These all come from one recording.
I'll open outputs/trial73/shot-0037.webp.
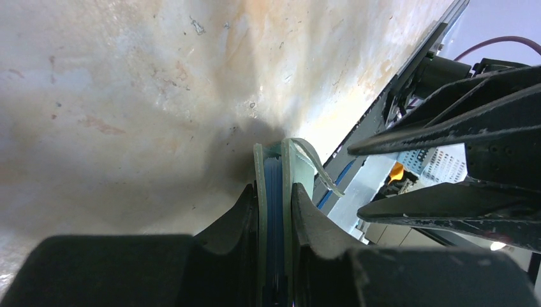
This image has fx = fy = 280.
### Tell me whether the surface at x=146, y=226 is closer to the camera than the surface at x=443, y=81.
Yes.

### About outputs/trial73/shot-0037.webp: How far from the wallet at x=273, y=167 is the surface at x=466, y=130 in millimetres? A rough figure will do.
85 mm.

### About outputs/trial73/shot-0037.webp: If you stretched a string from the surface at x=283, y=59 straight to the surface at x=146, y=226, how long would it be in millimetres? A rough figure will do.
91 mm.

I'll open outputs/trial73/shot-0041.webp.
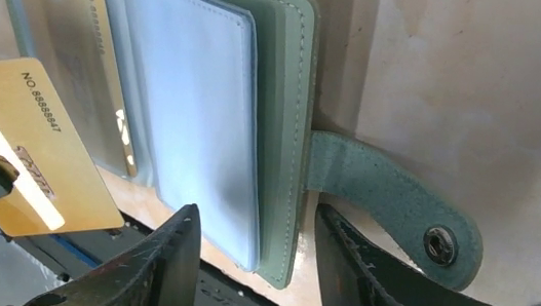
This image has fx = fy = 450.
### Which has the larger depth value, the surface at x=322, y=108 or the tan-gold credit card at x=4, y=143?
The tan-gold credit card at x=4, y=143.

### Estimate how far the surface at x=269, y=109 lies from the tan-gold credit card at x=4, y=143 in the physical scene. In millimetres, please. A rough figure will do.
101 mm.

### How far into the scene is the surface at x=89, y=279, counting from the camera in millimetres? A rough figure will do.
84 mm.

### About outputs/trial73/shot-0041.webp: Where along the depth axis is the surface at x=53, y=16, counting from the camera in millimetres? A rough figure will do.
173 mm.

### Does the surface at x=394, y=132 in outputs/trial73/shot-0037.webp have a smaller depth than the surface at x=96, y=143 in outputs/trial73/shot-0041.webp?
Yes.

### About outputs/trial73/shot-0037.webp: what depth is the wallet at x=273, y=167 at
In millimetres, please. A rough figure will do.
118 mm.

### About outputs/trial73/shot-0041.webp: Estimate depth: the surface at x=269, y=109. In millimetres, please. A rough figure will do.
124 mm.

